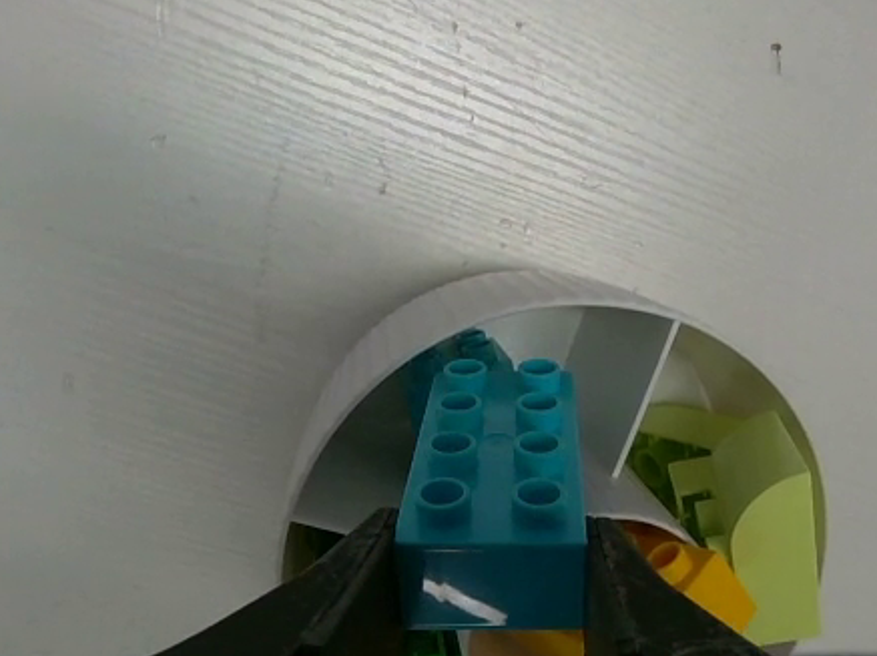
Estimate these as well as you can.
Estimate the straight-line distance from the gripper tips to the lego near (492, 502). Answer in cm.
1.0
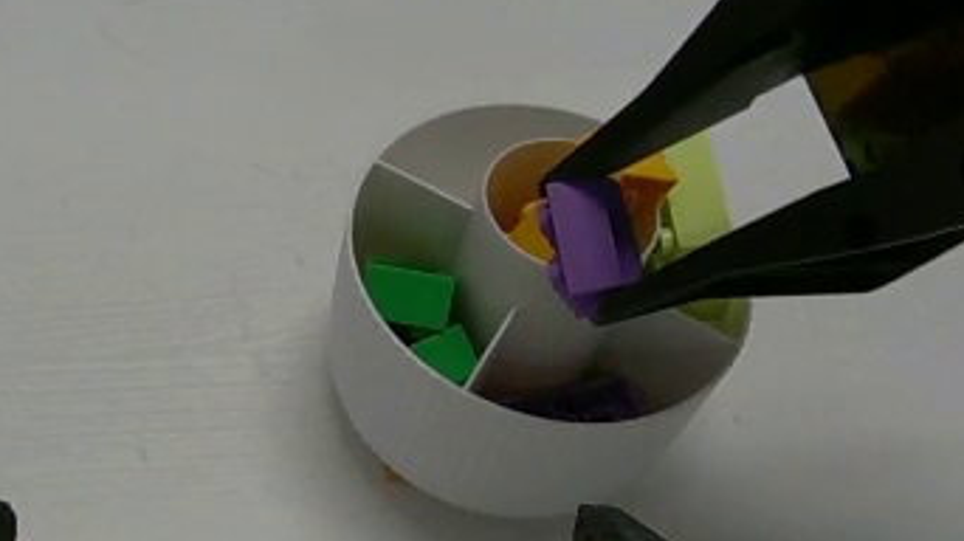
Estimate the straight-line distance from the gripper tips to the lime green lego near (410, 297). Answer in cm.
24.8
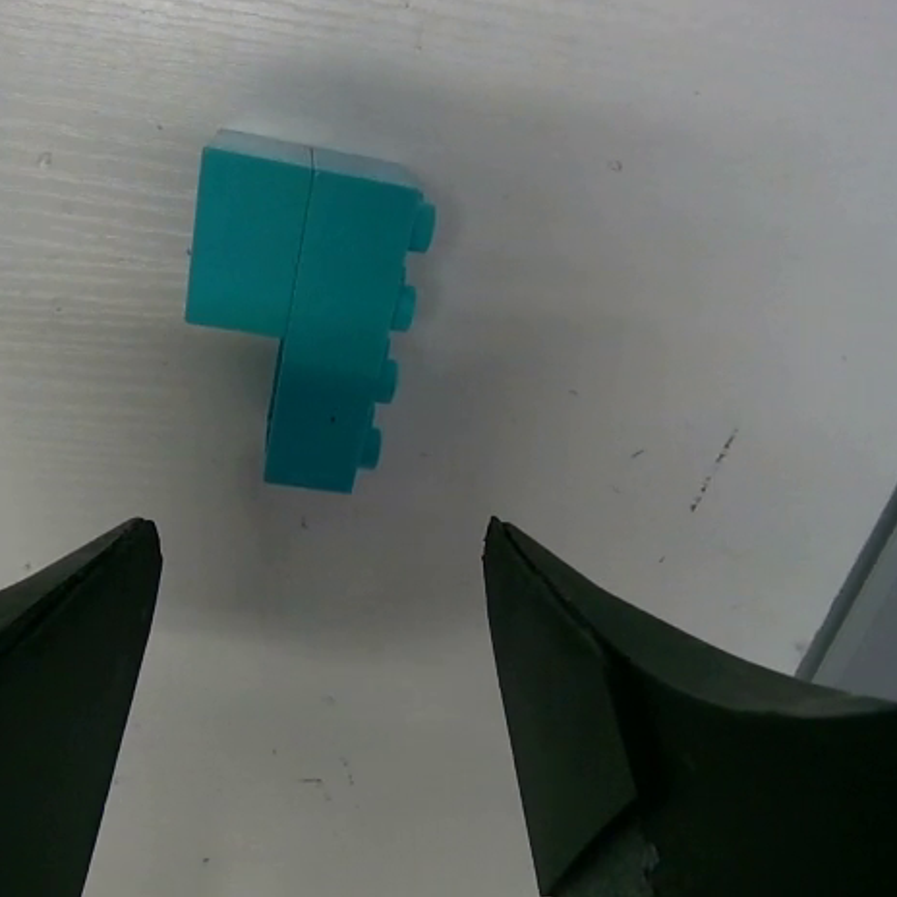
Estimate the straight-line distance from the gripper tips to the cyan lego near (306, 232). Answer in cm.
5.8
